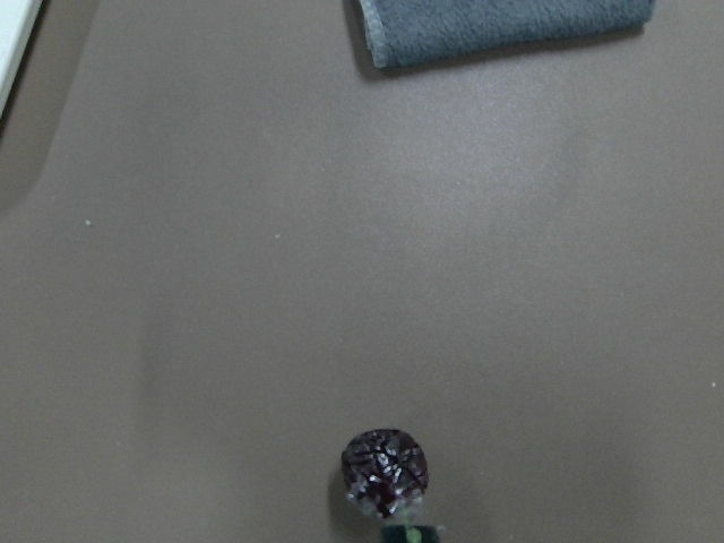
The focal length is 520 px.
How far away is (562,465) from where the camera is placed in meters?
0.189

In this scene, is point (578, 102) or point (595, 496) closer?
point (595, 496)

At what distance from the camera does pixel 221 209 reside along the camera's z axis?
0.682ft

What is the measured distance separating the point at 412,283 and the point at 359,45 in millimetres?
105

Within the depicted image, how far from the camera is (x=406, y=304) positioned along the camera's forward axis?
0.658 ft

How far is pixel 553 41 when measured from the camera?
0.734 ft

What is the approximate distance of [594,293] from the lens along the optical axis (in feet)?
0.664

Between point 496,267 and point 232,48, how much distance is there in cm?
14.3

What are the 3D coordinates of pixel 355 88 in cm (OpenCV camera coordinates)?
(-0.3, -7.6, 21.9)

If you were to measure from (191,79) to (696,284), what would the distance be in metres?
0.220

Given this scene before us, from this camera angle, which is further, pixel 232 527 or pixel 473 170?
pixel 473 170

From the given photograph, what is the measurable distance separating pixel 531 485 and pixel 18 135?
242 mm

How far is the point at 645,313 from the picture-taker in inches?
7.91

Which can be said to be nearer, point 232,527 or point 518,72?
point 232,527

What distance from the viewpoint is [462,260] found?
20.4 centimetres

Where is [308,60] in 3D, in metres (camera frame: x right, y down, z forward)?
(-0.023, -0.089, 0.221)

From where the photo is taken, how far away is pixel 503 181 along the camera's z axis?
0.211m

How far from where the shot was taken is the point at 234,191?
20.9cm

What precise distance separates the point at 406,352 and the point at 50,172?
6.27 inches

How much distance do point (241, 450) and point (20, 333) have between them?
0.313ft

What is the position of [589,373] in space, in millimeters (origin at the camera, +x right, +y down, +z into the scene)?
(85, 39, 196)
